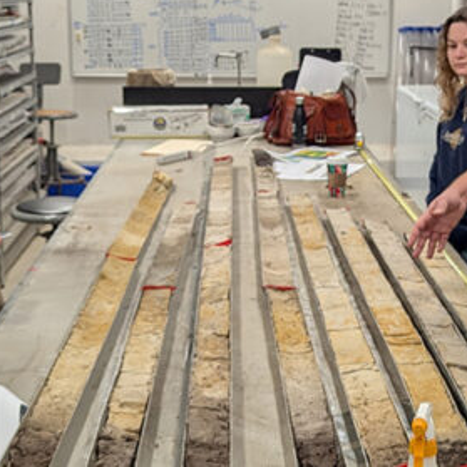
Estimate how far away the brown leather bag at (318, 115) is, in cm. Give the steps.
Edge pixels: (263, 126), (357, 126)
True size ≈ 41.1 cm
Apparent size = 357 − 263 = 94 px
Focal length ≈ 880 px
Depth = focal length × true size ÷ apparent size = 880 × 41.1 ÷ 94 = 384.8 cm
